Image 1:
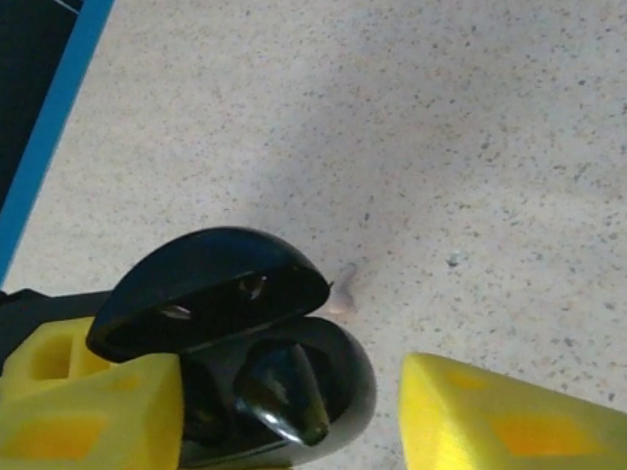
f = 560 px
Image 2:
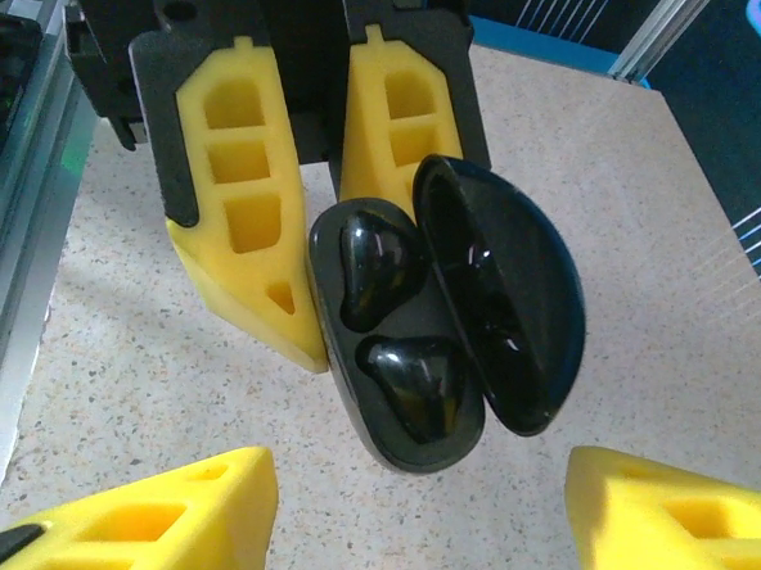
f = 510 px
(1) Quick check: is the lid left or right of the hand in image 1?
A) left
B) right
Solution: A
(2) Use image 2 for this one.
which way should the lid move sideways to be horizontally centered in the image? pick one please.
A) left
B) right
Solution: A
